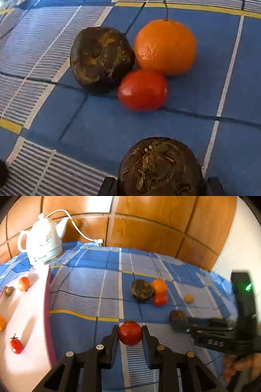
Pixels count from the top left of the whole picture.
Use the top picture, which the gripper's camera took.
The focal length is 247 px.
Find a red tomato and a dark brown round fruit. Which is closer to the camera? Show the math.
Red tomato: at (143, 90), depth ≈ 14.6 cm
Dark brown round fruit: at (161, 179), depth ≈ 11.0 cm
Depths: 11.0 < 14.6
Closer: dark brown round fruit
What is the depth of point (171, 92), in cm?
16.4
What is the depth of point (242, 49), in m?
0.173
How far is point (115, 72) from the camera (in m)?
0.159
